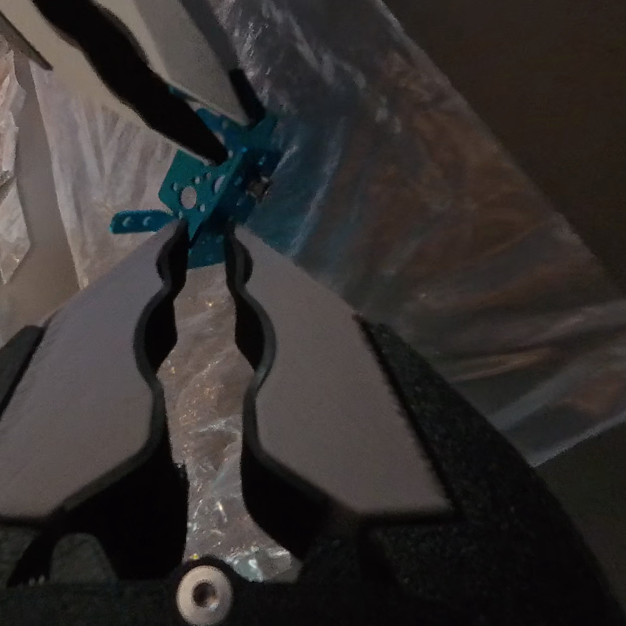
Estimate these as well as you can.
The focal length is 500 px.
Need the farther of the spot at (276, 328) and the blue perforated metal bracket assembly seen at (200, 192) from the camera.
In terms of distance to the camera, between the spot at (276, 328) and the blue perforated metal bracket assembly seen at (200, 192) the larger belongs to the blue perforated metal bracket assembly seen at (200, 192).

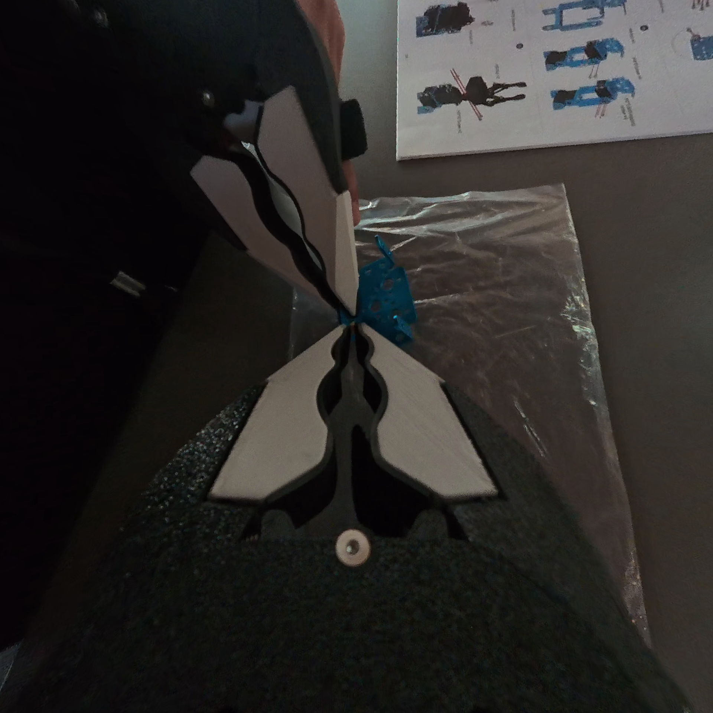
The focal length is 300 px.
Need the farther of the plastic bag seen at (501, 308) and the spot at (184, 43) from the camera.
In terms of distance to the camera, between the plastic bag seen at (501, 308) and the spot at (184, 43) the larger belongs to the plastic bag seen at (501, 308).

